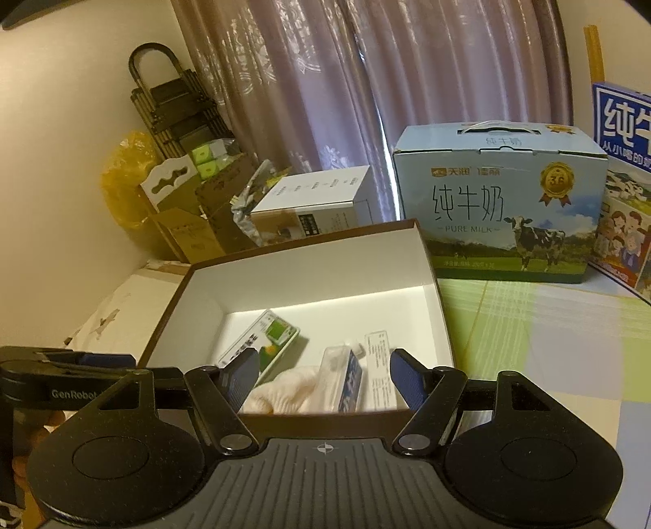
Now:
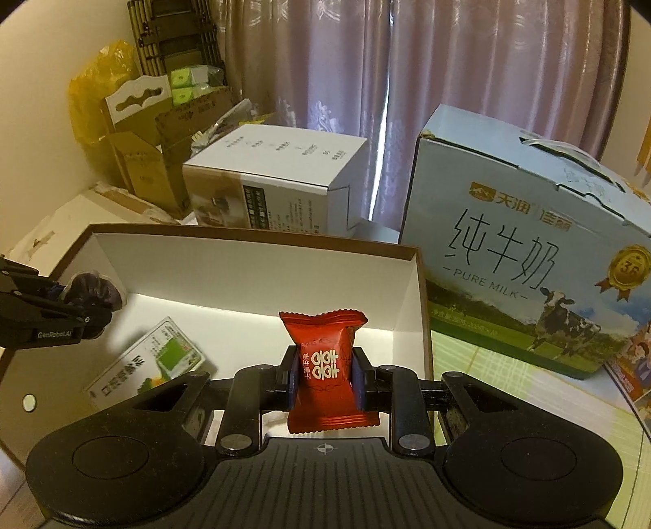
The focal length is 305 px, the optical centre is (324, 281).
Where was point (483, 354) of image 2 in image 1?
[492, 284]
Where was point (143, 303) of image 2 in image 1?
[238, 317]
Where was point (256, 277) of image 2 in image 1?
[322, 269]
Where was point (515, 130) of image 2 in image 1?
[455, 126]
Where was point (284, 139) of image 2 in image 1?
[314, 181]
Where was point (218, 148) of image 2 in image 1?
[271, 197]
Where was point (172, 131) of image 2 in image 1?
[211, 200]
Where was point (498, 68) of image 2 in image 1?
[461, 67]
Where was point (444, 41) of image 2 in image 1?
[410, 60]
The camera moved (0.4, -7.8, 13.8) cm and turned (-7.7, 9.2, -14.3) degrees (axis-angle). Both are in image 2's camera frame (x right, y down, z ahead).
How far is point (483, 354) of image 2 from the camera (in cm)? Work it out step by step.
Same point in image 1: (492, 284)
Lens distortion: too large to triangulate
Depth by eye ~ 29.1 cm
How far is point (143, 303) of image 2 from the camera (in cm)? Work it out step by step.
Same point in image 1: (238, 317)
Lens distortion: too large to triangulate
Depth by eye ~ 33.5 cm
